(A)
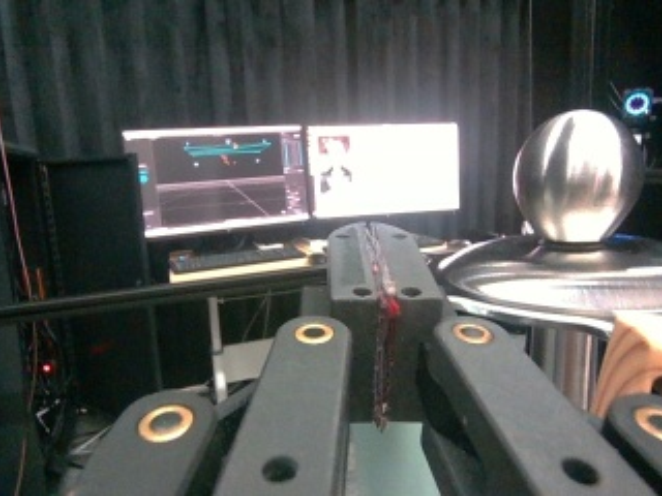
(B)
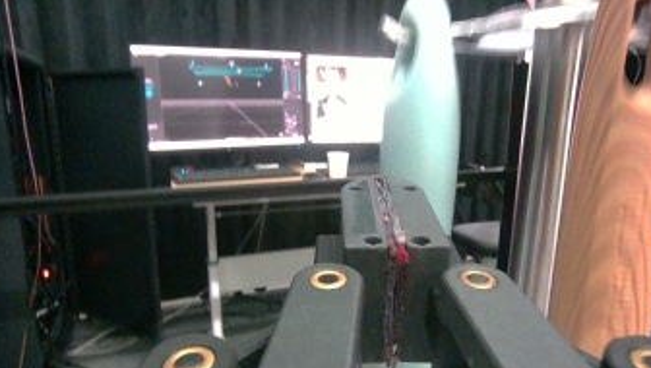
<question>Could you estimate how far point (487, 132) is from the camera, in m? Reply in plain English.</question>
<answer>The depth is 2.46 m.</answer>
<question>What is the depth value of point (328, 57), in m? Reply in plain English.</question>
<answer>Roughly 1.67 m.</answer>
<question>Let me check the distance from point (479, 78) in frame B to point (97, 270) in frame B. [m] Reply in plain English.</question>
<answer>About 2.17 m.</answer>
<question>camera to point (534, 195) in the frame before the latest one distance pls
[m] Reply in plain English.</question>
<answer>Its depth is about 0.12 m.</answer>
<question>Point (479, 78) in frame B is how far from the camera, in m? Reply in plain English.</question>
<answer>Maybe 2.39 m.</answer>
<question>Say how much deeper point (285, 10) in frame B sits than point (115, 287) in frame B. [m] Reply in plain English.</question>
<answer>Estimated 0.27 m.</answer>
